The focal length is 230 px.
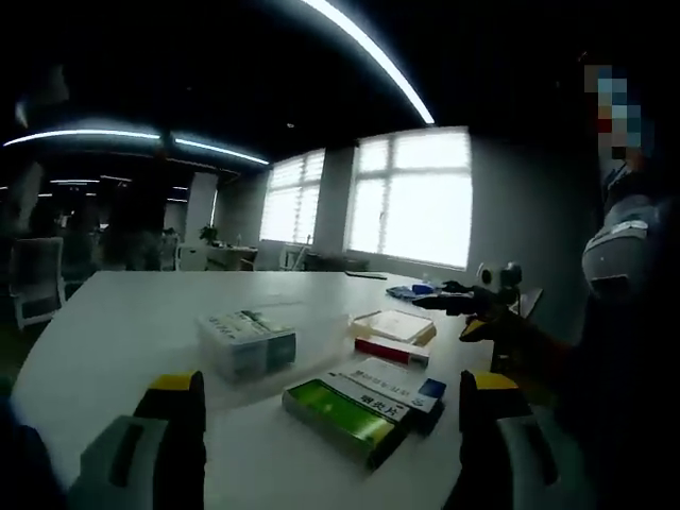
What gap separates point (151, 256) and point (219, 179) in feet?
17.76

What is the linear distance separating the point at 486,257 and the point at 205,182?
659.0cm

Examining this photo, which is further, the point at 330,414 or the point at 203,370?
the point at 203,370

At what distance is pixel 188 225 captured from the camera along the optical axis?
194.60 inches

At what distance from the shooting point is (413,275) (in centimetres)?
265.0

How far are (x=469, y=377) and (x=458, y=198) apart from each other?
269.9 cm

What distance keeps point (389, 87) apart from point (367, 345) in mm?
2980

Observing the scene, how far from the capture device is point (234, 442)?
14.8 centimetres

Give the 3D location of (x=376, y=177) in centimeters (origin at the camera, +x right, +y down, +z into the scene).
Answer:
(56.2, -131.3, 303.2)

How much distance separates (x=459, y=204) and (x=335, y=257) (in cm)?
189.5

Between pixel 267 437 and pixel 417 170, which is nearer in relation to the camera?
pixel 267 437

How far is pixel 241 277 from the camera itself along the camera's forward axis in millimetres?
979

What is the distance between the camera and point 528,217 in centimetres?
168.1

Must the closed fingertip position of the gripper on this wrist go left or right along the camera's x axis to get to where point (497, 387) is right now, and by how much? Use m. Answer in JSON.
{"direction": "right", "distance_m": 0.070}

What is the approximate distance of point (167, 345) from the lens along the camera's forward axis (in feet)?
0.92

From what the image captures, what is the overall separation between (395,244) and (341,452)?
2.82m

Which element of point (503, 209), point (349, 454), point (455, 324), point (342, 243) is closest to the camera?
point (349, 454)

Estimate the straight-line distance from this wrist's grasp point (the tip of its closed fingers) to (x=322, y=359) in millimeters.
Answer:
257

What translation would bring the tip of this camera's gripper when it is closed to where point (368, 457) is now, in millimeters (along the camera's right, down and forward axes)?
(30, 117, 24)

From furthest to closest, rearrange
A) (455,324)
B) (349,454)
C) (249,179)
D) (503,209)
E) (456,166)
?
(249,179), (456,166), (503,209), (455,324), (349,454)

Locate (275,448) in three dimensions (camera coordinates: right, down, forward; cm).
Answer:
(-5.8, 16.7, 15.5)

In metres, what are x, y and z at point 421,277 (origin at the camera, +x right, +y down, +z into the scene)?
(1.002, 0.102, 2.577)

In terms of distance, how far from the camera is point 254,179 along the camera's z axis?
5.12m

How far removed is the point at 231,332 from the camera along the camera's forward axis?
270mm

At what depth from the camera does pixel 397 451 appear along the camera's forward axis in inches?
6.51

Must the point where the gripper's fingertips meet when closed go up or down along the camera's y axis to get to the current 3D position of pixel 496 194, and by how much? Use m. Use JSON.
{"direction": "up", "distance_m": 0.866}
